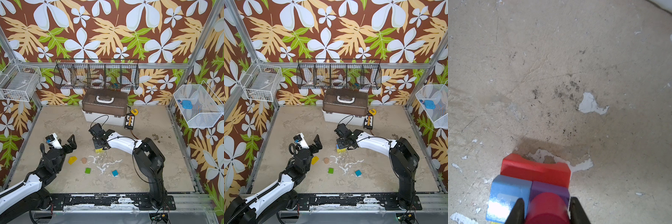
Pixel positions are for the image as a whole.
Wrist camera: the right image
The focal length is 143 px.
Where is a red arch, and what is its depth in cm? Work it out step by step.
Pixel: (535, 170)
Endpoints: (502, 162), (570, 176)
Span in pixels = sqrt((570 - 502)^2 + (176 - 162)^2) = 69 px
Actual span: about 6.0 cm
Depth = focal length * actual span / span in pixels = 143 * 6.0 / 69 = 12.4 cm
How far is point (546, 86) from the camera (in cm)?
15.4
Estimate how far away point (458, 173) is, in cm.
15.4
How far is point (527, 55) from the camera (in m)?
0.155
